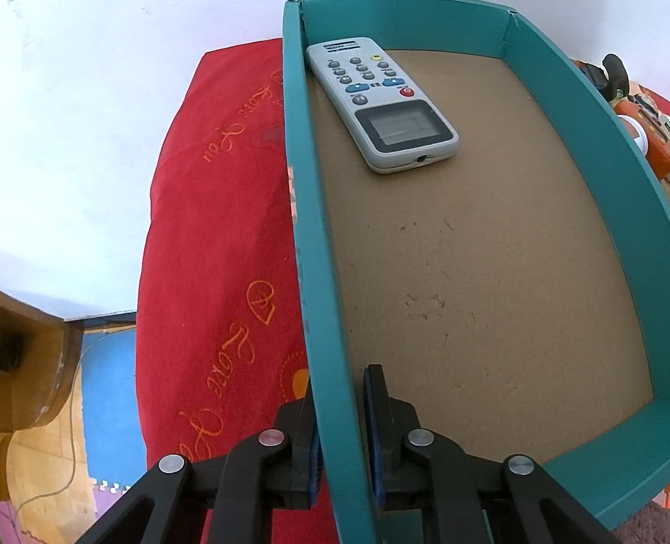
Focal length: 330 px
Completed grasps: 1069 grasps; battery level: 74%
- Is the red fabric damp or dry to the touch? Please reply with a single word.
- Unknown
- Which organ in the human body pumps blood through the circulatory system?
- The heart
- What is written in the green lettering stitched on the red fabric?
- The lettering on the red fabric is gold or orange, not green.
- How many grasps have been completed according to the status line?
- 1069 grasps
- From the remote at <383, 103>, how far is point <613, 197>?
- about 149 mm
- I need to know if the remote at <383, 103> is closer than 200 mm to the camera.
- yes
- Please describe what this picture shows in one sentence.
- A black gripper is positioned over the side wall of a teal-sided box with a brown base, which holds a light grey remote control and rests beside red fabric with gold stitched lettering.
